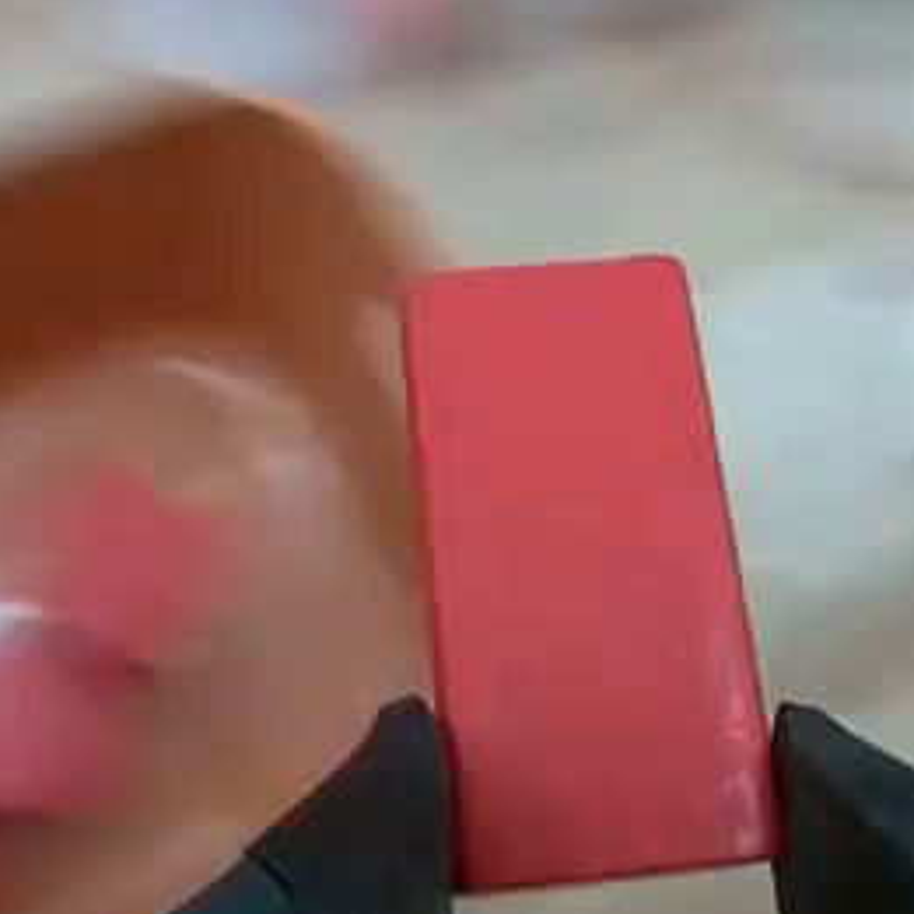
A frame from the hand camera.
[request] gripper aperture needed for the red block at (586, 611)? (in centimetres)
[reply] approx. 2.8 cm
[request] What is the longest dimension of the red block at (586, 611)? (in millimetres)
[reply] approx. 58 mm
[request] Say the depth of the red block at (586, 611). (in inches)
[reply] approx. 4.0 in
